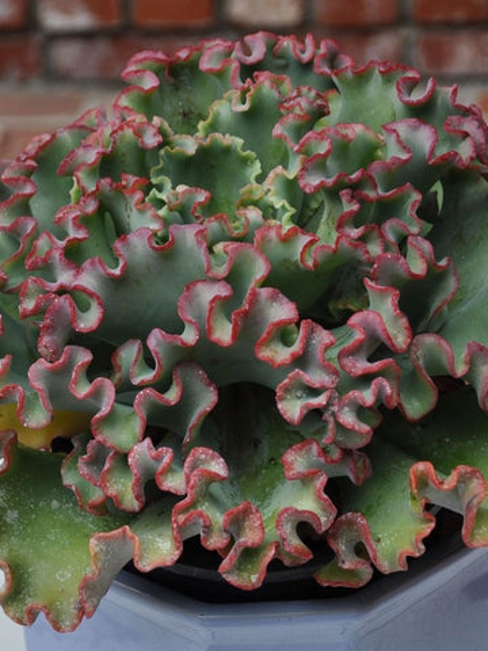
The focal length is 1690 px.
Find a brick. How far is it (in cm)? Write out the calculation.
Position in the image: (103, 54)
Edge pixels: (49, 64), (199, 38)
Span in the image = √((199 − 49)² + (64 − 38)²) = 152 px
Real span ≈ 18.0 cm
Distance from the camera = focal length × real span ÷ span in the image = 1690 × 18.0 ÷ 152 = 200.1 cm
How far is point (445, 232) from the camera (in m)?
1.126
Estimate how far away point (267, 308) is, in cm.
104.6
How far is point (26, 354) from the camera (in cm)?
110.3
